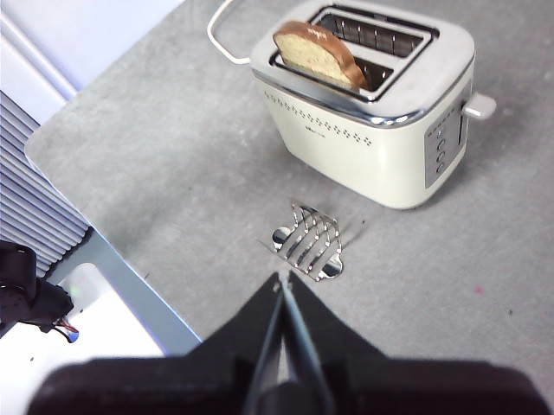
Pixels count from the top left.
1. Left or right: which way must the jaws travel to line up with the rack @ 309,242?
right
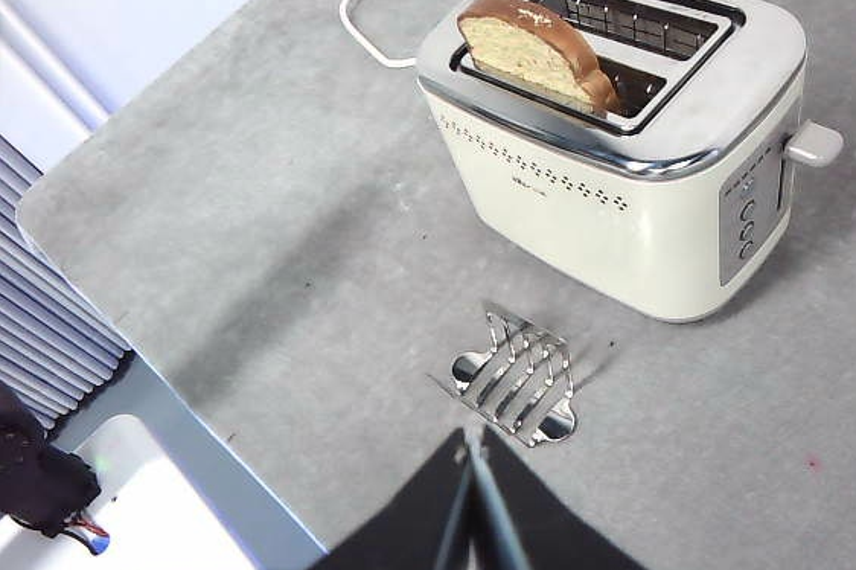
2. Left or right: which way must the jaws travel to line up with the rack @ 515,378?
right
